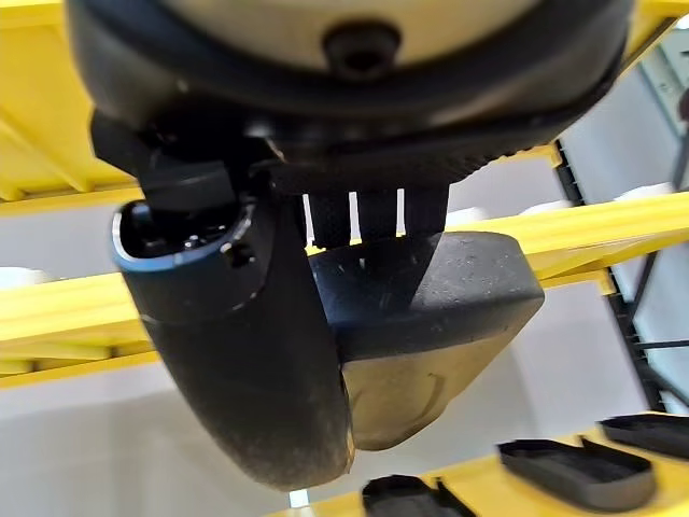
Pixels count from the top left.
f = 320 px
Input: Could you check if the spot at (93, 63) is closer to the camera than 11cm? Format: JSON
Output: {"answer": true}
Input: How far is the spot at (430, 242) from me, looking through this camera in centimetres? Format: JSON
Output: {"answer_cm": 10.2}
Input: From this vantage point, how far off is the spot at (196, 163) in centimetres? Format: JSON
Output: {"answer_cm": 5.7}
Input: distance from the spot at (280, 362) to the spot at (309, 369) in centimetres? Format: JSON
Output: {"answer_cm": 0.9}
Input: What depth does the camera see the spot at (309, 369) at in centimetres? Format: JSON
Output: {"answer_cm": 7.6}
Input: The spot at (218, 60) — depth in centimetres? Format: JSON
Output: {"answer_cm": 4.5}
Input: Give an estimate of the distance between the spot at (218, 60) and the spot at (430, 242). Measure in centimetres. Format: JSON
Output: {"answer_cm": 7.5}
